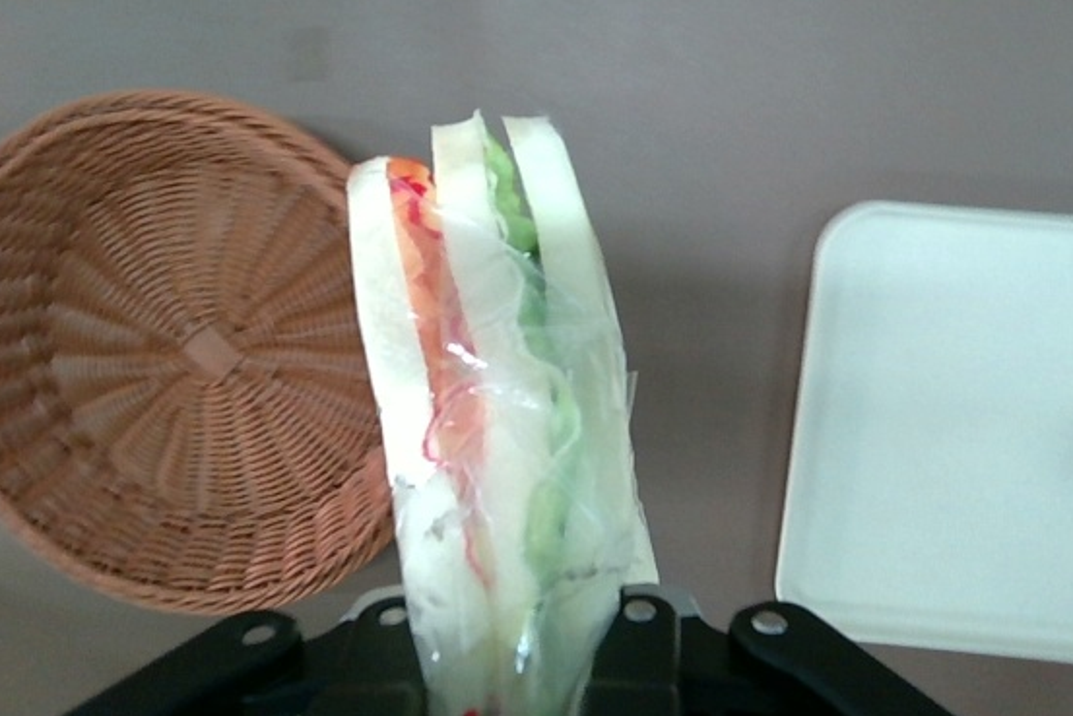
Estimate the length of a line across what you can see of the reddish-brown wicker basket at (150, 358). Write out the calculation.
Physical span ≈ 28.7 cm
Edge pixels: (127, 94), (189, 612)
Span in the image = √((189 - 127)² + (612 - 94)²) = 522 px
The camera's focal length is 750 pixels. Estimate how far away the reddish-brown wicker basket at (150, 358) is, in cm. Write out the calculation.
Distance from the camera = focal length × physical span / span in the image = 750 × 28.7 / 522 = 41.2 cm
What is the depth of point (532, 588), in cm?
11.7
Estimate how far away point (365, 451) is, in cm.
44.9
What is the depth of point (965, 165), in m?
0.419
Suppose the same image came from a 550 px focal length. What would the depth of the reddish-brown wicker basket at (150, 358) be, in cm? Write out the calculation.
Distance from the camera = focal length × physical span / span in the image = 550 × 28.7 / 522 = 30.2 cm
